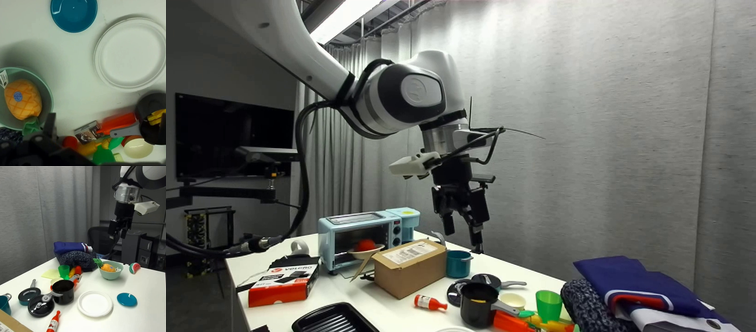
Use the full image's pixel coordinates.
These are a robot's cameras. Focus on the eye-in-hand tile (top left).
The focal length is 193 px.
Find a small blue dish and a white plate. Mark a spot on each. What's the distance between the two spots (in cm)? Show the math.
Small blue dish: pixel (74, 15), depth ~ 41.8 cm
White plate: pixel (133, 54), depth ~ 45.6 cm
Difference across the image ~ 16.0 cm
Depth difference = 45.6 - 41.8 = 3.8 cm
Total distance = sqrt(difference across the image**2 + depth difference**2) = sqrt(16.0**2 + 3.8**2) = 16.4 cm
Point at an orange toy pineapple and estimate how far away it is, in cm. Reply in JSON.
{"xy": [23, 101], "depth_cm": 43.8}
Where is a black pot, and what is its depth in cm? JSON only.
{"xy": [147, 104], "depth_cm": 48.7}
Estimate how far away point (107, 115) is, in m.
0.548
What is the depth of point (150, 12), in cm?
41.2
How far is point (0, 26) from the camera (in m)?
0.444
